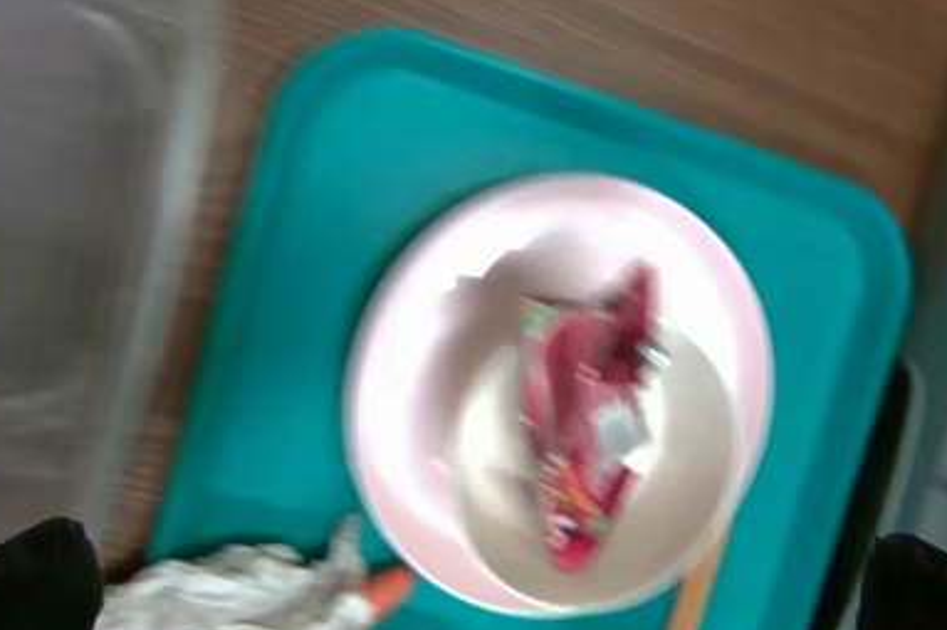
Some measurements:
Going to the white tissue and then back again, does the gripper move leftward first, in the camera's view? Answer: Yes
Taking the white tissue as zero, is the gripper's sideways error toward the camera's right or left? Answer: Right
